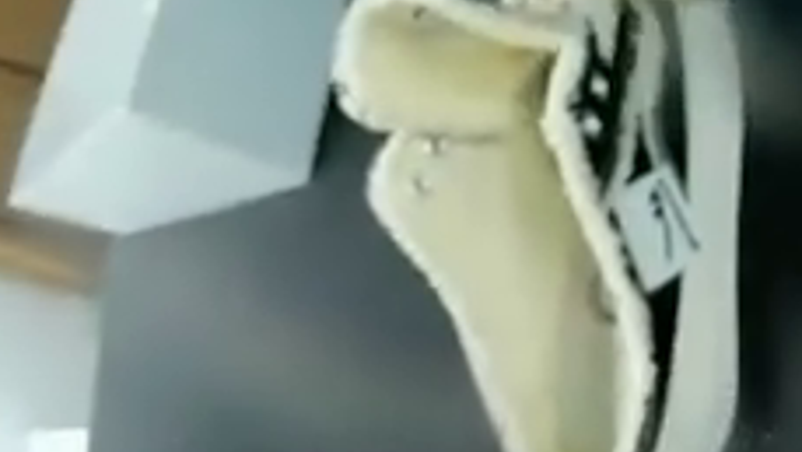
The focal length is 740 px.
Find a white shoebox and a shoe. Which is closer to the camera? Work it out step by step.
White shoebox: pixel (183, 92), depth ~ 44.4 cm
Shoe: pixel (604, 15), depth ~ 24.5 cm
Compare the depths: 24.5 < 44.4
Closer: shoe
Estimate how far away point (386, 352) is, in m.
0.402
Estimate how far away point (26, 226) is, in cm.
134.3
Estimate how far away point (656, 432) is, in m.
0.231
